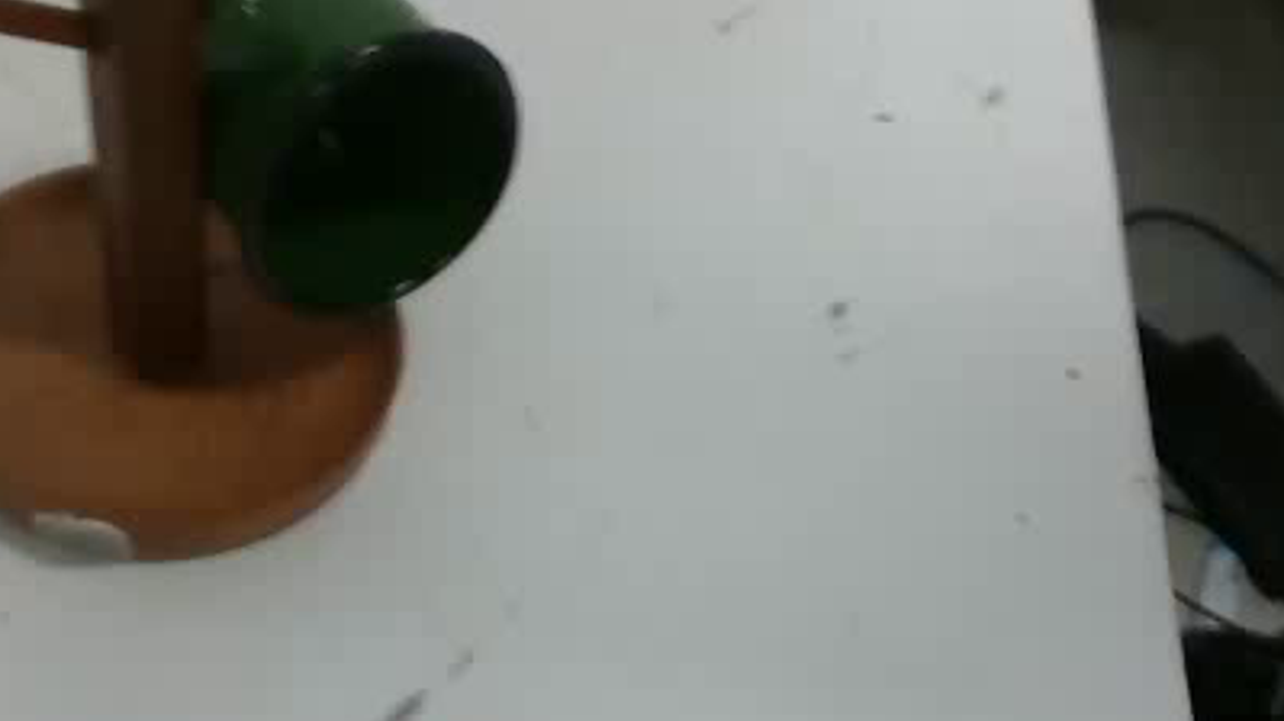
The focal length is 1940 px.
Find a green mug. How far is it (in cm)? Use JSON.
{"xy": [355, 123], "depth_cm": 55.3}
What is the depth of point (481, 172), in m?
0.567
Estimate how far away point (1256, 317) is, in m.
1.533
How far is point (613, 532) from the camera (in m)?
0.612
